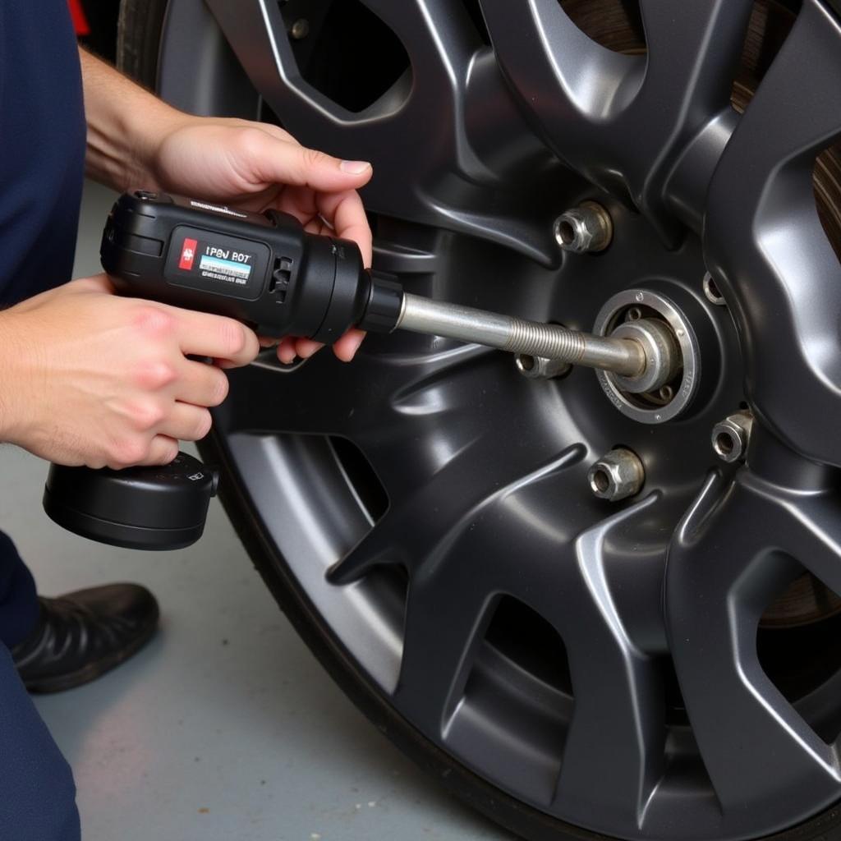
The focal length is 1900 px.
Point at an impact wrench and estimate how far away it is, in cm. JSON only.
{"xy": [271, 305], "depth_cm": 124.7}
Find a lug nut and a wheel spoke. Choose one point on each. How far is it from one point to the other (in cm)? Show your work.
Lug nut: pixel (585, 229), depth ≈ 132.4 cm
Wheel spoke: pixel (606, 690), depth ≈ 132.4 cm
Difference across the image ≈ 32.1 cm
Depth difference = 132.4 − 132.4 = 0.0 cm
Straight-line distance = √(difference across the image² + depth difference²) = √(32.1² + 0.0²) = 32.1 cm
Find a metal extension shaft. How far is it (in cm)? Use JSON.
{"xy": [521, 335], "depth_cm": 128.3}
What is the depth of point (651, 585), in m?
1.295
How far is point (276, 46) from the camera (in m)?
1.417
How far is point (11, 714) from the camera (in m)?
1.291
